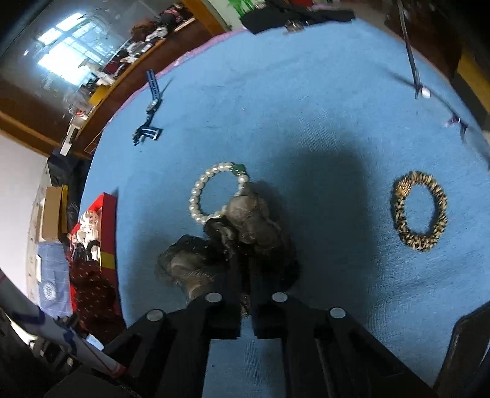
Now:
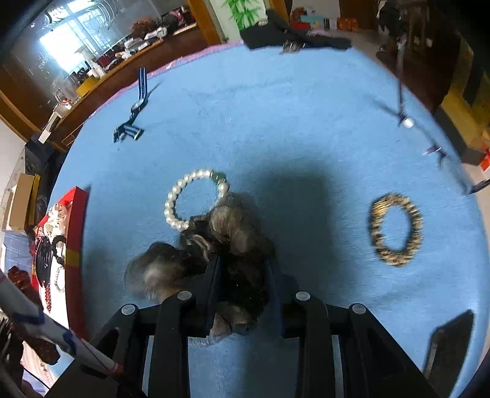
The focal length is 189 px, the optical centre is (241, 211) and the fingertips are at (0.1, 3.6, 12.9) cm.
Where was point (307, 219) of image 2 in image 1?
[328, 204]
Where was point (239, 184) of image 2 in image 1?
[258, 174]
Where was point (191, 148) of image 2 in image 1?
[209, 142]
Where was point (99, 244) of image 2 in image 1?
[132, 244]
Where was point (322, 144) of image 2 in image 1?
[337, 123]
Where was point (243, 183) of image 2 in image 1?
[263, 172]
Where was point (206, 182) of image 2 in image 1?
[227, 175]
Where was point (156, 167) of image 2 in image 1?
[177, 164]
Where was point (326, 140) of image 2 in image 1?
[342, 119]
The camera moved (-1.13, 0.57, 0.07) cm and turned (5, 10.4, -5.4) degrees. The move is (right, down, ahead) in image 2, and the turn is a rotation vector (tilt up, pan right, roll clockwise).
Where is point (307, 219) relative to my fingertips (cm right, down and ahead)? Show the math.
In image 1: (328, 204)
Lens distortion: too large to triangulate
Depth ≈ 14.9 cm
Right of the camera ≈ 5.4 cm
Down from the camera ≈ 0.6 cm
From the fingertips = (right, down, depth) − fingertips = (5.4, 0.6, 14.9) − (0.1, 3.6, 12.9) = (5.3, -3.0, 2.0) cm
If I closed now, would that point be between the fingertips? no
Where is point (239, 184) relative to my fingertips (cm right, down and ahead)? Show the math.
In image 1: (258, 174)
Lens distortion: too large to triangulate
Depth ≈ 17.8 cm
Right of the camera = (x − centre x) × depth / focal length = (239 − 241) × 17.8 / 189 = -0.2 cm
Down from the camera = (y − centre y) × depth / focal length = (184 − 211) × 17.8 / 189 = -2.5 cm
From the fingertips = (right, down, depth) − fingertips = (-0.2, -2.5, 17.8) − (0.1, 3.6, 12.9) = (-0.3, -6.1, 4.9) cm
If I closed now, would that point be between the fingertips? no
